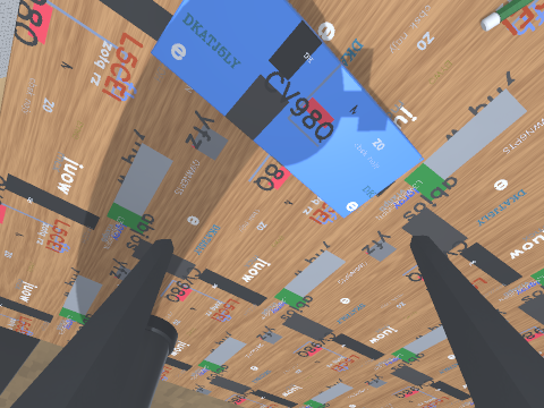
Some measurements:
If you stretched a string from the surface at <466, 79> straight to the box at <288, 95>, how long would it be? Around 15.0 cm.
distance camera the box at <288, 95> Around 19.0 cm.
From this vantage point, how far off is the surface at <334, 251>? Around 34.1 cm.
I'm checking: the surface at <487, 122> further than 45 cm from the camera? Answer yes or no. No.
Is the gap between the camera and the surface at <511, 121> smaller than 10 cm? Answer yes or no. No.
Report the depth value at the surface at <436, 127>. Around 25.4 cm.
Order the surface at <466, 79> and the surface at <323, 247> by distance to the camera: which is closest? The surface at <466, 79>.
